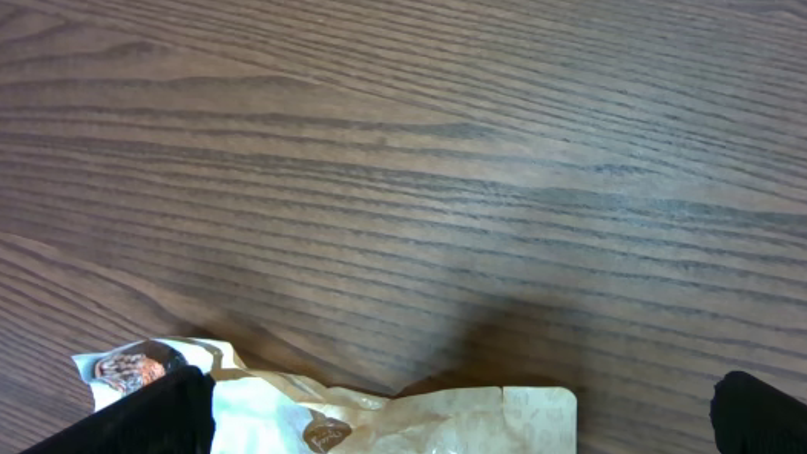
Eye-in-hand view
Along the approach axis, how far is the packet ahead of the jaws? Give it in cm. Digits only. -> 7.7
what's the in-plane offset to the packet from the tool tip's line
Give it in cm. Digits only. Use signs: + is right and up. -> (-7.1, -10.0)
